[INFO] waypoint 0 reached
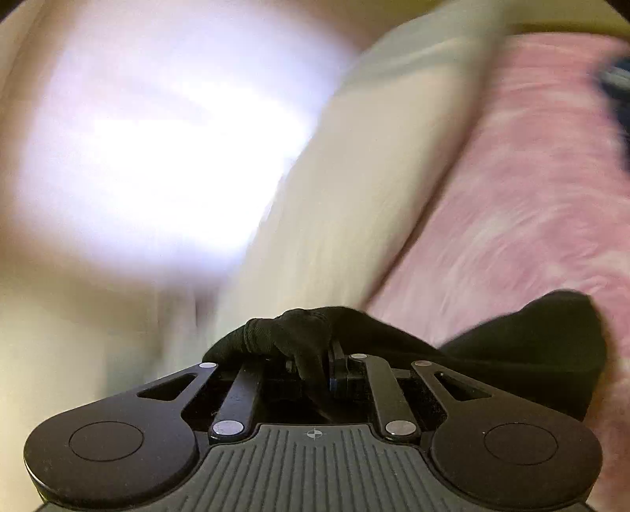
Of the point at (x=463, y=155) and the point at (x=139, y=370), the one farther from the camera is the point at (x=139, y=370).
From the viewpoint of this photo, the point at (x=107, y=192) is 141 cm away.
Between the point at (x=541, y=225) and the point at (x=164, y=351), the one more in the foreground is the point at (x=541, y=225).
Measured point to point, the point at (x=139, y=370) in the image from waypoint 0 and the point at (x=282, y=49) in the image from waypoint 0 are 195 cm apart.
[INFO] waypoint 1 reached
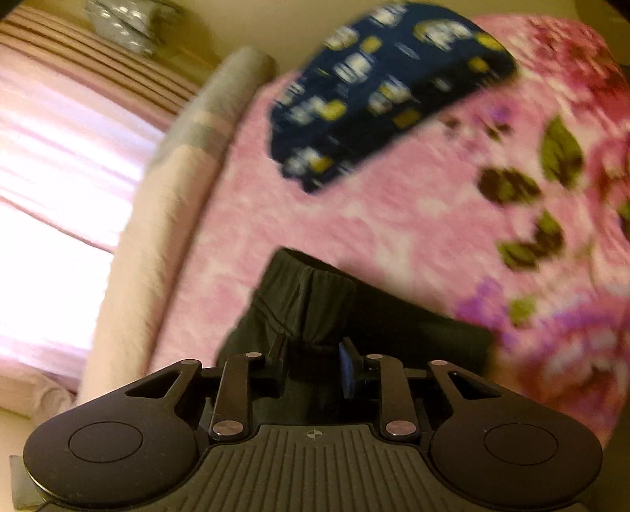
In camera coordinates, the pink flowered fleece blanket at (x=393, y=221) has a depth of 28 cm.
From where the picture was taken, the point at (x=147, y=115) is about 140 cm away.
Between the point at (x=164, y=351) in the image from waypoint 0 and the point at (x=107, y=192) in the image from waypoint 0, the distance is 103 cm.
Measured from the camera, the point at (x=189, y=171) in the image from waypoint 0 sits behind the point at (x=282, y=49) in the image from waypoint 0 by 27 cm.
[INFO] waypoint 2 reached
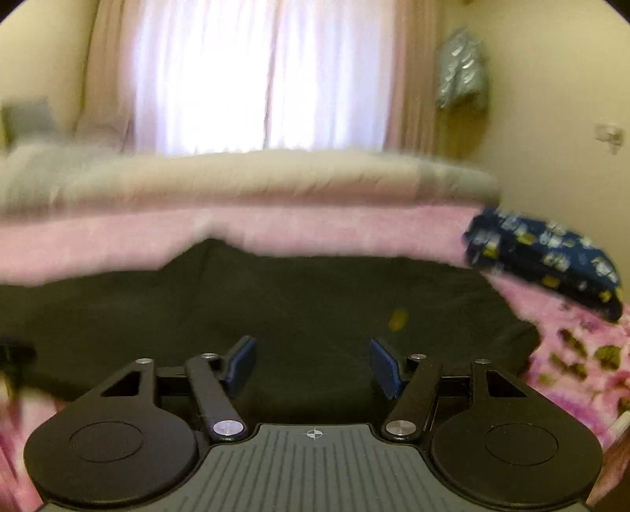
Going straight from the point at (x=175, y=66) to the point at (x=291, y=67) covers 78 cm.
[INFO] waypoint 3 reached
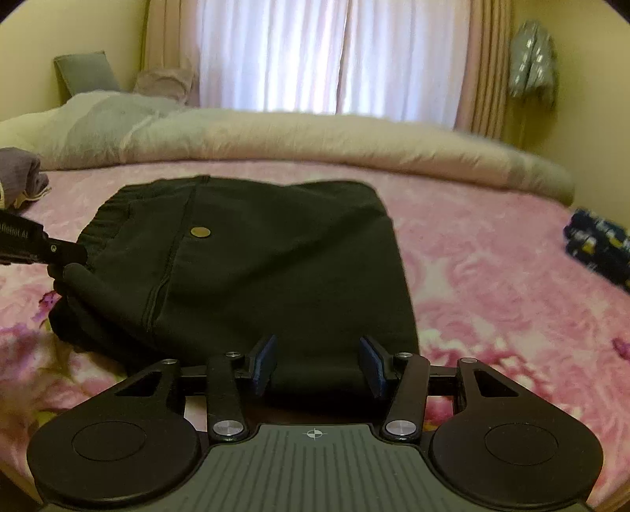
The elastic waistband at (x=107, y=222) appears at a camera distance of 21 cm.
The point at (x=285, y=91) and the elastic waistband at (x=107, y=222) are 179 cm apart.
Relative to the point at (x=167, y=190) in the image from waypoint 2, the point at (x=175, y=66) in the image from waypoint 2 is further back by 75 cm.
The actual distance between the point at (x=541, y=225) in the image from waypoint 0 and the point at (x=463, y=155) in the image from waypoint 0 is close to 24 cm.
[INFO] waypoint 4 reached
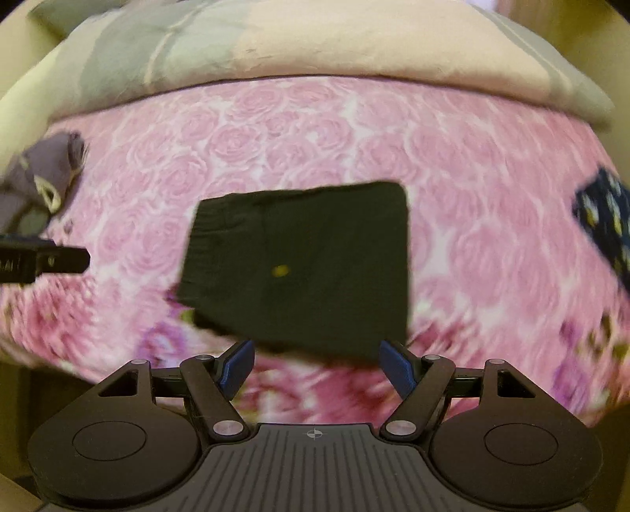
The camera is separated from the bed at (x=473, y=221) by 44 cm.
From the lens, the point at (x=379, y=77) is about 61 cm away.
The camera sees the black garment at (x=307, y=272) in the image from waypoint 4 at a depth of 34 cm.
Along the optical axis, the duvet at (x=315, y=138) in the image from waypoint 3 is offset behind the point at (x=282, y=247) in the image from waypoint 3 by 48 cm.
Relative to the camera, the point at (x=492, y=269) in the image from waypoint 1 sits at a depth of 20 cm.
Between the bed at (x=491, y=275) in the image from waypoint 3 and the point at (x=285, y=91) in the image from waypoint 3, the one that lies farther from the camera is the point at (x=285, y=91) in the image from waypoint 3.
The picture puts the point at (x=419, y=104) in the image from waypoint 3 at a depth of 161 cm.
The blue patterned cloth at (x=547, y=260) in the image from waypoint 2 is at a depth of 35 cm.
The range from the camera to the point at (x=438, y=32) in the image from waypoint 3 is 132 cm.
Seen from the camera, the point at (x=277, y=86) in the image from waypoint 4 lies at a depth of 61 cm.
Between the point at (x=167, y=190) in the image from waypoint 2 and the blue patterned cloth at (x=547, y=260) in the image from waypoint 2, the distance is 84 cm.
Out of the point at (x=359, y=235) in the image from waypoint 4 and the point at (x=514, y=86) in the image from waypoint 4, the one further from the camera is the point at (x=514, y=86) in the image from waypoint 4.
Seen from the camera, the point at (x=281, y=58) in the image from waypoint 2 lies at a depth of 152 cm.
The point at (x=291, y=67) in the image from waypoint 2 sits 156 cm from the camera.
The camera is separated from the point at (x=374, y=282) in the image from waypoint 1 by 27 cm.
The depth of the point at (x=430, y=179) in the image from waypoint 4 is 48 cm.
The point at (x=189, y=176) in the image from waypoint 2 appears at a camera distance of 70 cm.
